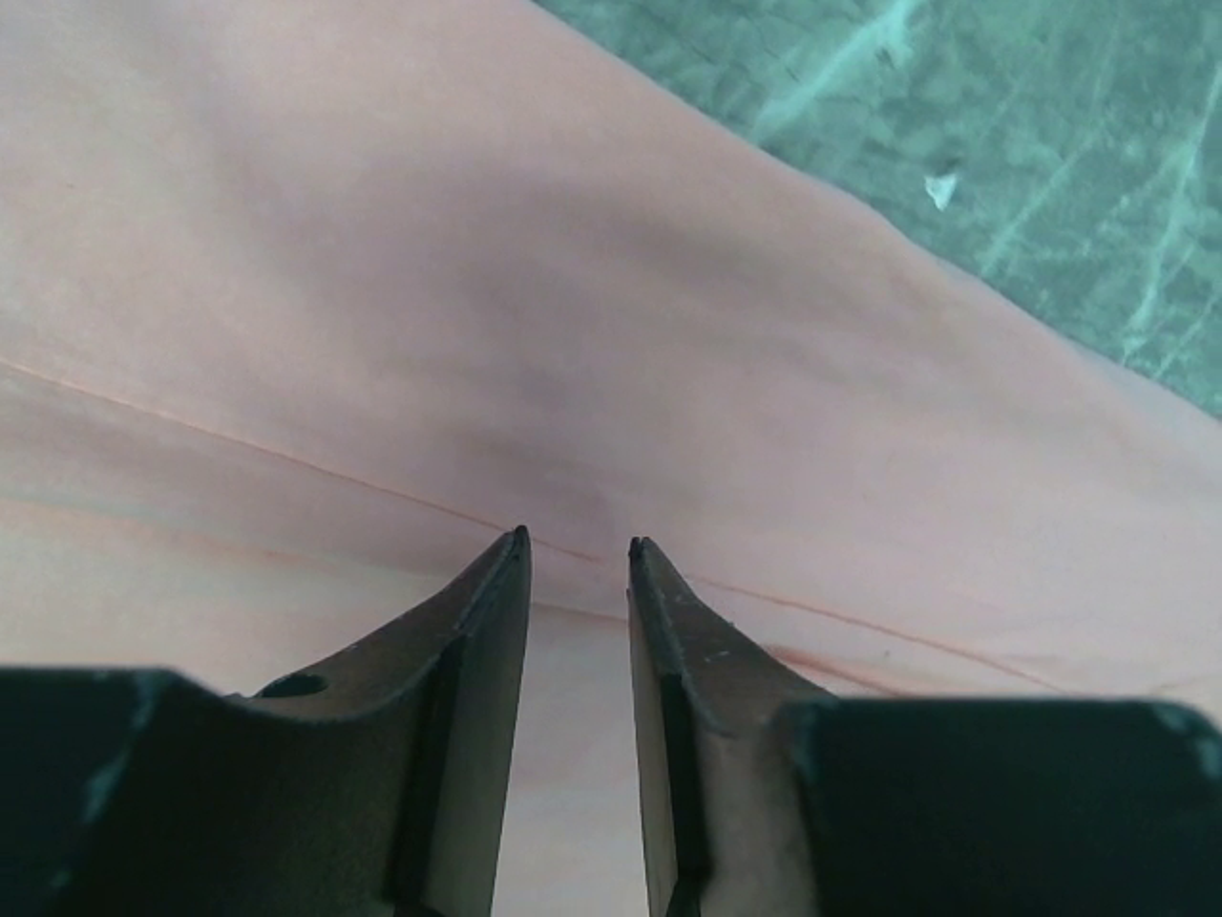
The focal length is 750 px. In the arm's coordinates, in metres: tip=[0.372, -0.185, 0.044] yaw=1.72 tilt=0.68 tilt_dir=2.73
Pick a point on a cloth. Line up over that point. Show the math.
Cloth: at (379, 285)
Spot straight below the gripper: (533, 502)
Gap right in the picture ≈ -0.031 m
Gap up in the picture ≈ 0.051 m
Picture right, in the arm's axes = (cos(yaw), sin(yaw)) = (cos(1.72), sin(1.72)) = (-0.149, 0.989)
Picture up, in the arm's axes = (-sin(yaw), cos(yaw)) = (-0.989, -0.149)
Move = gap right · picture right + gap up · picture up = -0.031 · (-0.149, 0.989) + 0.051 · (-0.989, -0.149) = (-0.046, -0.038) m
Target = tip + move = (0.372, -0.185) + (-0.046, -0.038) = (0.326, -0.223) m
Length of the move = √((-0.046)² + (-0.038)²) = 0.060 m
Already lined up (within 0.02 m)? 0.060 ≥ 0.02, so no
